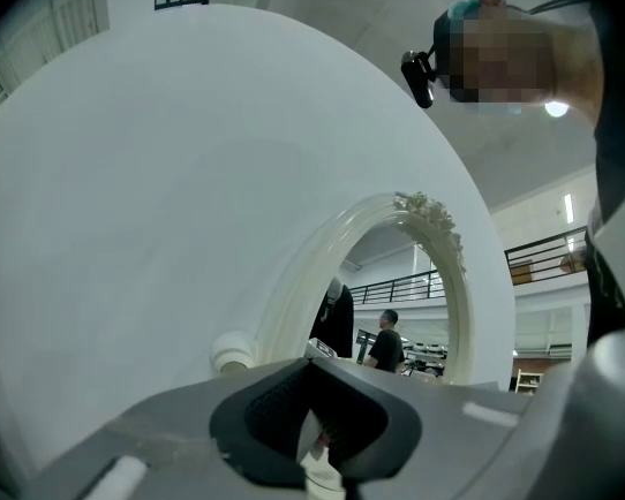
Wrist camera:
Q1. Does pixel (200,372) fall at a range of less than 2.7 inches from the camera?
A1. nope

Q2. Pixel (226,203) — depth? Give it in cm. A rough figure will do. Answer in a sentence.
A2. Relative to the camera, pixel (226,203) sits at a depth of 21 centimeters.

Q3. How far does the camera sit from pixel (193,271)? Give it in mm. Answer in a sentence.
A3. Pixel (193,271) has a depth from the camera of 178 millimeters.

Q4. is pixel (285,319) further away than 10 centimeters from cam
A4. yep

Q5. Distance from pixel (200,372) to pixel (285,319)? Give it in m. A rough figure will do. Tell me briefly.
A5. Straight-line distance, pixel (285,319) to pixel (200,372): 0.13 meters.

